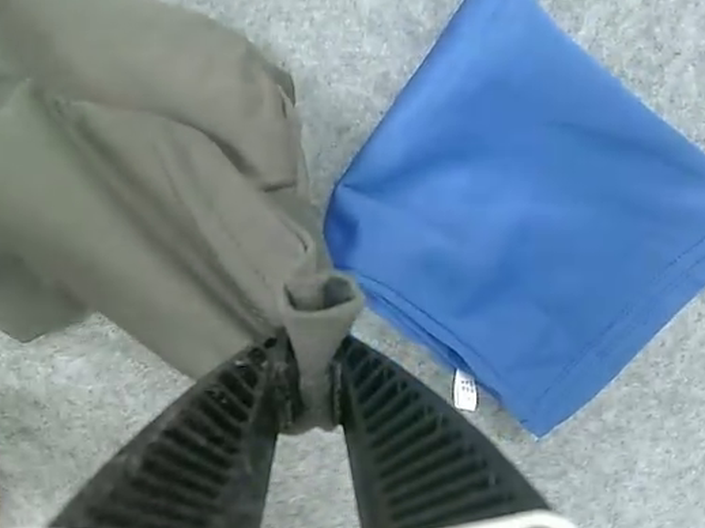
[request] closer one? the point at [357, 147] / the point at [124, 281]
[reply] The point at [124, 281]
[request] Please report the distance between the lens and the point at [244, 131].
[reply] 21.8 centimetres
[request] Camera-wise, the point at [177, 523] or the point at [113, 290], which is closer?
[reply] The point at [177, 523]
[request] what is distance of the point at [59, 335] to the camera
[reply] 25.5 centimetres
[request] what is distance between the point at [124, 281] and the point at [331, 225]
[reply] 8.4 centimetres
